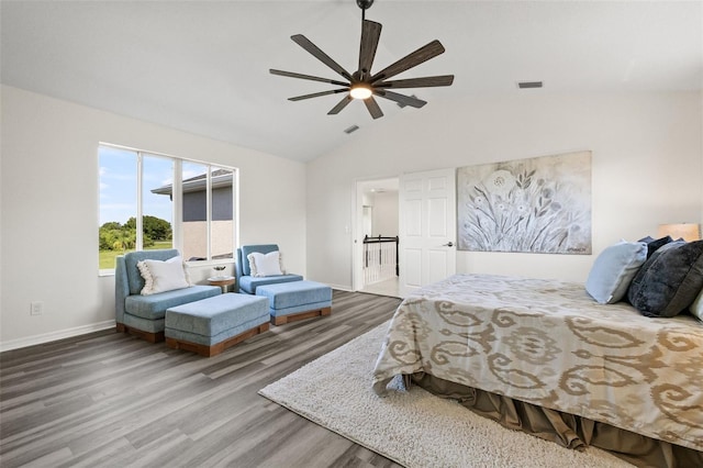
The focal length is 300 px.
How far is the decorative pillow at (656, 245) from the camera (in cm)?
209.0
